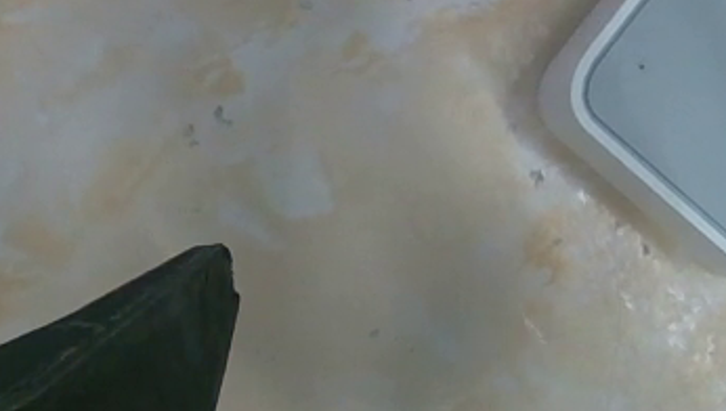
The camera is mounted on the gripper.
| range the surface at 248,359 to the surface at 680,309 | 9.5 cm |
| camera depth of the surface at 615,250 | 19.7 cm |
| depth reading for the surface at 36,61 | 18.2 cm |
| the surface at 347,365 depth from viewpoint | 19.2 cm |
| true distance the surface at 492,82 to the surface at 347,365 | 6.7 cm |
